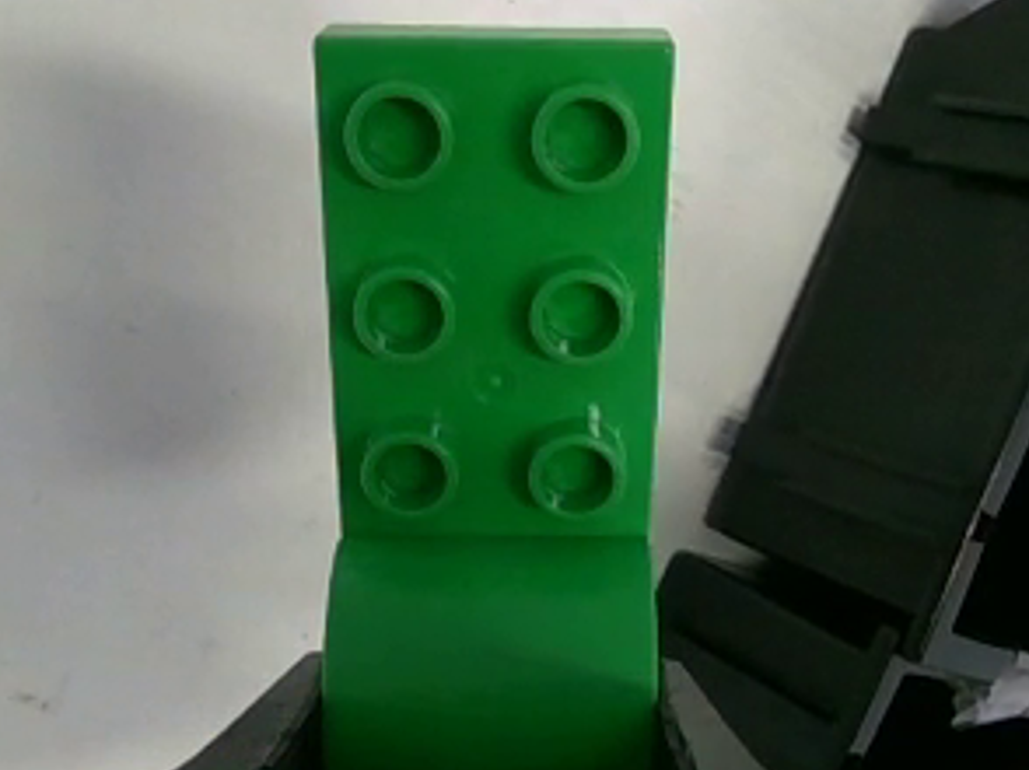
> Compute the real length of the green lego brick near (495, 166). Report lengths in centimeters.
approx. 4.7 centimeters
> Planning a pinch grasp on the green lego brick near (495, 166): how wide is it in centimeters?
approx. 3.0 centimeters
